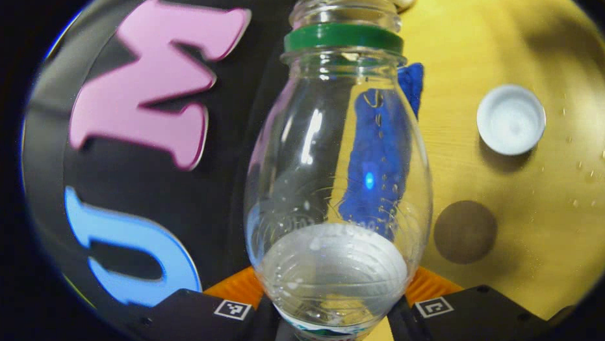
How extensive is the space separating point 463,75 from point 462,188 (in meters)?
0.189

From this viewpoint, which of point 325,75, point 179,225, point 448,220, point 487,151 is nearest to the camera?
point 325,75

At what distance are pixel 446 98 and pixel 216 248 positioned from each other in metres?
0.488

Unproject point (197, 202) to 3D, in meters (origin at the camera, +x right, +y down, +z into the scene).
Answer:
(-0.185, 0.064, 0.330)

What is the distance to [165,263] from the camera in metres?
0.302

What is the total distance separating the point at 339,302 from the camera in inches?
2.32

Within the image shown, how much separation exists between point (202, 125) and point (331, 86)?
0.294 meters

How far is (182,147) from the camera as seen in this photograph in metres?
0.293

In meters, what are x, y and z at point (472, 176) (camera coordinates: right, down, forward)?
(0.202, 0.012, 0.188)

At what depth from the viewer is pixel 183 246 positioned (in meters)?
0.320

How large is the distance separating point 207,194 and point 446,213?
367 millimetres

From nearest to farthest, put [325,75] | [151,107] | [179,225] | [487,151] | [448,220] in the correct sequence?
1. [325,75]
2. [487,151]
3. [448,220]
4. [151,107]
5. [179,225]

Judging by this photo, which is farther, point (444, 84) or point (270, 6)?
point (270, 6)

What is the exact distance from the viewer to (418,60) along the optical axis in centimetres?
27.3

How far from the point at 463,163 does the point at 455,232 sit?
99 millimetres

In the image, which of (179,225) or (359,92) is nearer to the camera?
(359,92)

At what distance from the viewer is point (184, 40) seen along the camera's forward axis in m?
0.237

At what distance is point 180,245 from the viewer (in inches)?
12.50

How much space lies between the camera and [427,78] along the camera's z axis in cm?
25.7

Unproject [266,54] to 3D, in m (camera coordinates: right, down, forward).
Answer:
(-0.072, -0.233, 0.318)

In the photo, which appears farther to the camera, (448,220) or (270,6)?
(270,6)

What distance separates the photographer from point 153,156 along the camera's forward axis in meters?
0.281

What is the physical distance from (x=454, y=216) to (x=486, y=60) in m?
0.254
